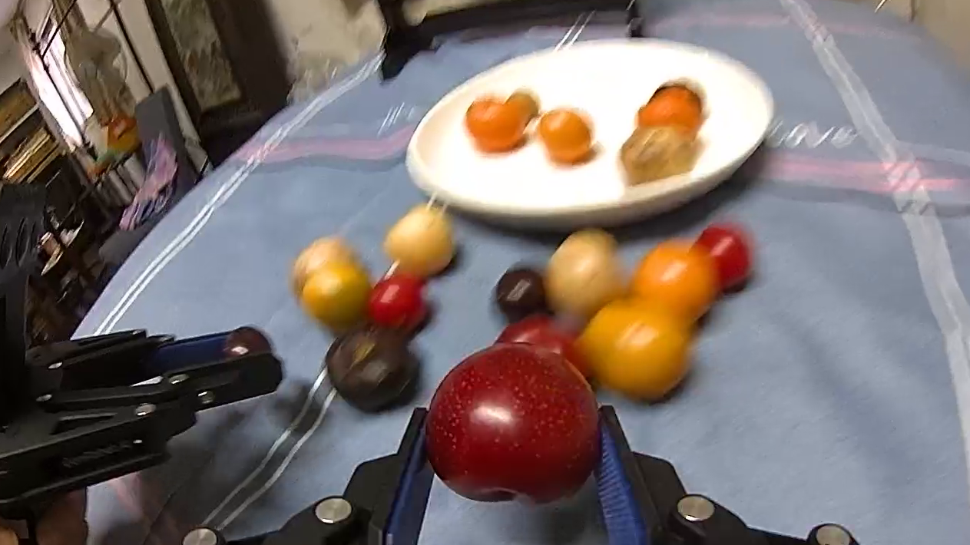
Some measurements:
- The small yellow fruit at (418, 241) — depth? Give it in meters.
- I'd say 0.248 m.
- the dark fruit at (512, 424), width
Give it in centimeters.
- Best guess: 3.9 cm.
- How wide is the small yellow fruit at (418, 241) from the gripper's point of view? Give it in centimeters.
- I'd put it at 3.8 cm.
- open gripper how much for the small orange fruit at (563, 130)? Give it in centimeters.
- Around 3.4 cm across.
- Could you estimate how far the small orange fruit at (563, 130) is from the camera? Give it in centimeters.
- The small orange fruit at (563, 130) sits about 28.4 cm away.
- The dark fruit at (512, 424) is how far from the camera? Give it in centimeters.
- 9.7 cm or so.
